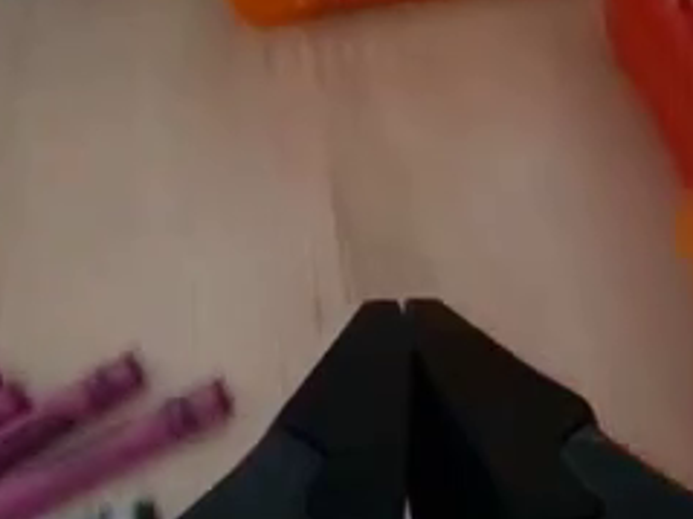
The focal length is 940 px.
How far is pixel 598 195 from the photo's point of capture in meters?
0.249

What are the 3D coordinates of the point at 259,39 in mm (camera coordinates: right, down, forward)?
(-28, -71, 296)

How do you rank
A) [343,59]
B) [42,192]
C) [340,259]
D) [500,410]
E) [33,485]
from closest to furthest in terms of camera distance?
[500,410] → [33,485] → [340,259] → [42,192] → [343,59]

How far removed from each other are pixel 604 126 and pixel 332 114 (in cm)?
7.8

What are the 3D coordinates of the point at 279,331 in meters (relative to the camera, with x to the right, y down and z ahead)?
(-0.017, 0.017, 0.233)

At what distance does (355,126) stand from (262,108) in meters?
0.029

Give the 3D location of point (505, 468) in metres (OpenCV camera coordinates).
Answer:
(0.011, 0.015, 0.068)

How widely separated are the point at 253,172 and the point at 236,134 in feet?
0.054

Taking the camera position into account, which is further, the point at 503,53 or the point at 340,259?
the point at 503,53

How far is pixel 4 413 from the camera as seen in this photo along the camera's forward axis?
221 millimetres

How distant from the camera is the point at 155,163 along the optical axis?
26.9 centimetres

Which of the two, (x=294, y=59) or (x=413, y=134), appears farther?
(x=294, y=59)

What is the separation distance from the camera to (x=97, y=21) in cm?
30.8

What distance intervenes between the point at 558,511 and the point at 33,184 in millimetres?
235

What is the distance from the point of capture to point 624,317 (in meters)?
0.227

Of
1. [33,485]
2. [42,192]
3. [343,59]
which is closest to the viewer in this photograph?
[33,485]

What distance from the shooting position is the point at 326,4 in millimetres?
293

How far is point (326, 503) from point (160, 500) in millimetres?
159

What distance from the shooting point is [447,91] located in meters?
0.275

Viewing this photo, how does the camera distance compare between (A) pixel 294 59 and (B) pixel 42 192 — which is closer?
(B) pixel 42 192

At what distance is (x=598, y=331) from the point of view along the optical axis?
0.740 feet

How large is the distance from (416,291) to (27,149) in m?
0.126

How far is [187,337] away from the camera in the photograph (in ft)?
0.770
